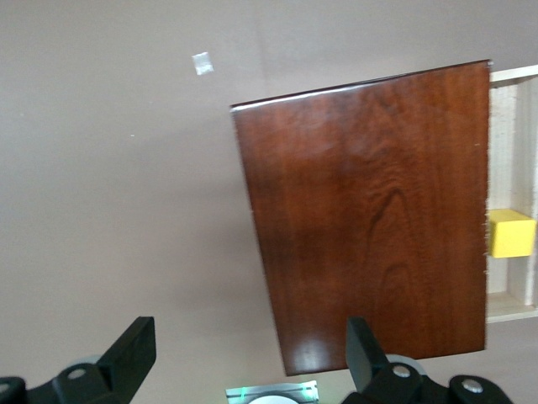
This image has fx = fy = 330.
**Distance the end effector must still advance to draw even with the block at (513,229), in cm?**
In the pointing direction, the distance still to close between the jaws and the block at (513,229) is 23.7 centimetres.

**Would the gripper have to move left or right to meet the block at (513,229)?**
With the gripper as reference, the block at (513,229) sits to the right.

